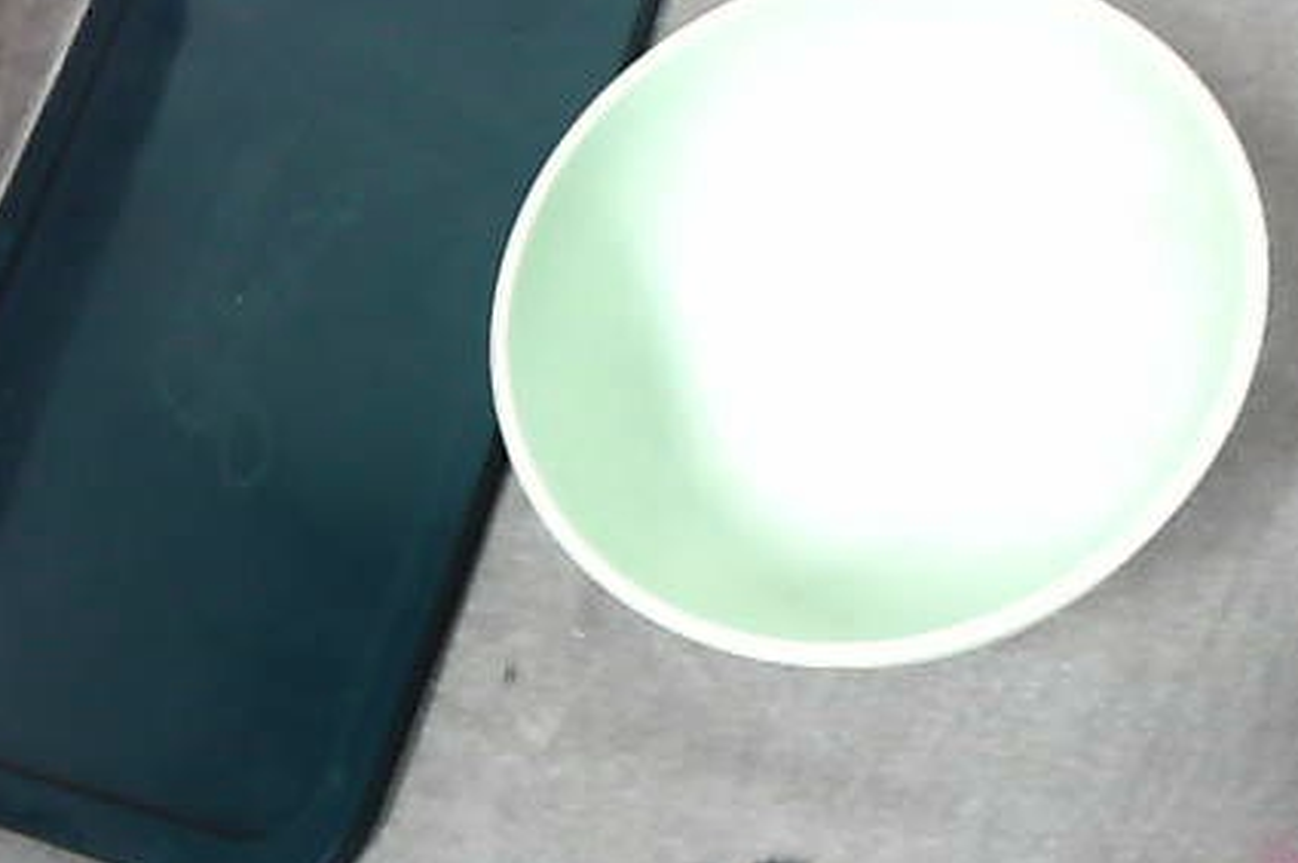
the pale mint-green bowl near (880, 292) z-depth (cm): 30.9
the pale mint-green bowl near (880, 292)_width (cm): 13.6
